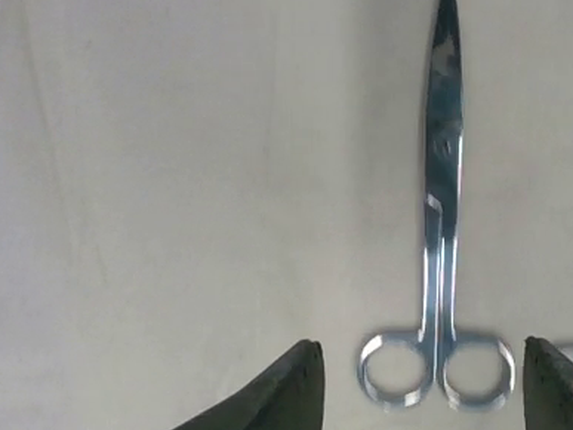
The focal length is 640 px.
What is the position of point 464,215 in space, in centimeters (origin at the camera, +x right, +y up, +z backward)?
(5.3, 0.0, -18.8)

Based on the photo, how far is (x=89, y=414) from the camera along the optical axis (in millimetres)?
235

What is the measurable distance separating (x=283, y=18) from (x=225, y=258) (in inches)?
2.89

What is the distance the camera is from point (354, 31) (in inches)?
7.06

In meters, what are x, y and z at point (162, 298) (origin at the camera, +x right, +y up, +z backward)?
(-0.038, -0.027, -0.216)

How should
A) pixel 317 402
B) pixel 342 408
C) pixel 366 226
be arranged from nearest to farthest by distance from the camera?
pixel 317 402, pixel 366 226, pixel 342 408

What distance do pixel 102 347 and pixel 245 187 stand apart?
0.076 metres

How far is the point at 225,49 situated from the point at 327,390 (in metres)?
0.111

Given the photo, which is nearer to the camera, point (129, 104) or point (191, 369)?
point (129, 104)

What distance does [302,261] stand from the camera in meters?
0.203

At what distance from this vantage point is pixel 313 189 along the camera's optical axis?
19.5 cm

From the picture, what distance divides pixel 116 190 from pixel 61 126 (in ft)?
0.074

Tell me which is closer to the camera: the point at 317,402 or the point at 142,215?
the point at 317,402

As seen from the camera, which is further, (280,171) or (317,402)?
(280,171)

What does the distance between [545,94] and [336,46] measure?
0.195ft

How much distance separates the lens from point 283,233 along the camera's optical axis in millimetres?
201

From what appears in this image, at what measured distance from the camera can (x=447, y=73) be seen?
0.580 ft

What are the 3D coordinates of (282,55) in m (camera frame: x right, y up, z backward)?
(0.000, 0.044, -0.185)

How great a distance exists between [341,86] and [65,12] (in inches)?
3.01

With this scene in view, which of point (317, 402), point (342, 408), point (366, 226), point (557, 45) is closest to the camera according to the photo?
point (317, 402)

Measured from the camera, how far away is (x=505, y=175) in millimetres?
181

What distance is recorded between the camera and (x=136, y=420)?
0.764 feet

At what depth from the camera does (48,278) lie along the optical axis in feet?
0.728
